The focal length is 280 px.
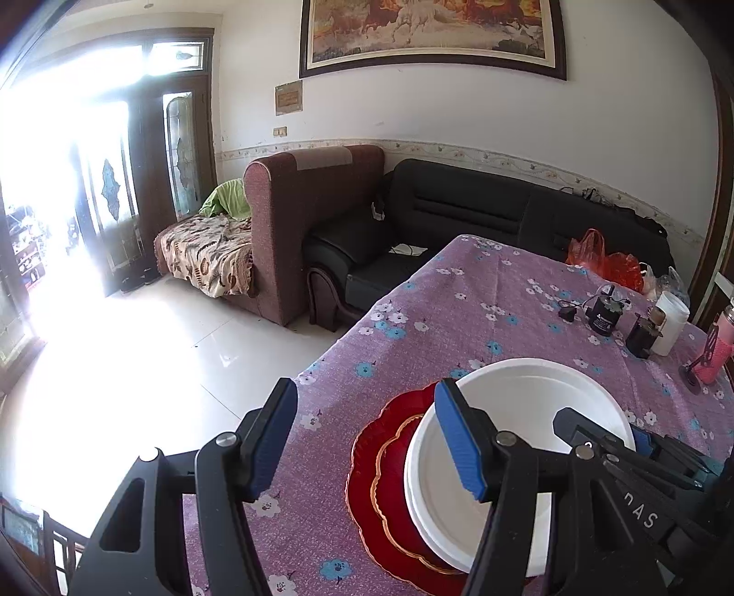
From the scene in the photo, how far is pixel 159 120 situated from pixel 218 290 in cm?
203.6

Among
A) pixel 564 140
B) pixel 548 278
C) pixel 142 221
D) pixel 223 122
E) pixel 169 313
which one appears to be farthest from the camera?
pixel 223 122

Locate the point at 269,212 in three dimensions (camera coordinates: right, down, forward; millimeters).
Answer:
(-427, -423, 1141)

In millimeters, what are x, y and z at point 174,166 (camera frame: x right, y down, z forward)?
(-1994, -1482, 2139)

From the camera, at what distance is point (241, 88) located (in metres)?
1.951

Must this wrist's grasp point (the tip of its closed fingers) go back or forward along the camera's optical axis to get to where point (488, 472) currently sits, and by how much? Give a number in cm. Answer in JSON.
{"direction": "back", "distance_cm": 6.6}

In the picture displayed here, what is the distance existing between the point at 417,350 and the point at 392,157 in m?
1.761

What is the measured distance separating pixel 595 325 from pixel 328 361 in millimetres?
470

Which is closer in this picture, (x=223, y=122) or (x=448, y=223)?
(x=448, y=223)

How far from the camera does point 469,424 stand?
0.084 meters

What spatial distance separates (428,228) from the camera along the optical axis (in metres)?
1.492

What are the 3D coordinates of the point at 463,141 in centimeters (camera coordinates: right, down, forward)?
(60.0, -103.9, 145.0)

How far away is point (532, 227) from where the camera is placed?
123.3cm

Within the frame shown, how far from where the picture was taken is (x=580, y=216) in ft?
3.634

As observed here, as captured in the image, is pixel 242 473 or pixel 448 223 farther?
pixel 448 223

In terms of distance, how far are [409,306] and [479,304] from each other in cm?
12.7

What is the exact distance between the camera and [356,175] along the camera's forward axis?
1506 millimetres

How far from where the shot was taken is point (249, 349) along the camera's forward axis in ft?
4.702

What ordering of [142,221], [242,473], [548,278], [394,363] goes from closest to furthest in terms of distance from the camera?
[242,473] < [394,363] < [548,278] < [142,221]

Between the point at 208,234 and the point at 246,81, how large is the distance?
167.5cm

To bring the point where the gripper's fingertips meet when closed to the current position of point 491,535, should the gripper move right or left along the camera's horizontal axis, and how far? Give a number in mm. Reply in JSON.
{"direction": "right", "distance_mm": 27}

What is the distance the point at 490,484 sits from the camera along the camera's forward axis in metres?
0.060

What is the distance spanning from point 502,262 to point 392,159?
1.469 m

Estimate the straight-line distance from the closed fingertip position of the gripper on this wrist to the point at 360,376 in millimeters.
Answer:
184

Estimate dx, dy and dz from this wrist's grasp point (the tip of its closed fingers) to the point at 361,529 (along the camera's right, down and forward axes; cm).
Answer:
(-0.3, 11.2, 1.6)

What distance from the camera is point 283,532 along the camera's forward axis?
16.5 centimetres

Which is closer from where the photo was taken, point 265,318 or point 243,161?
point 265,318
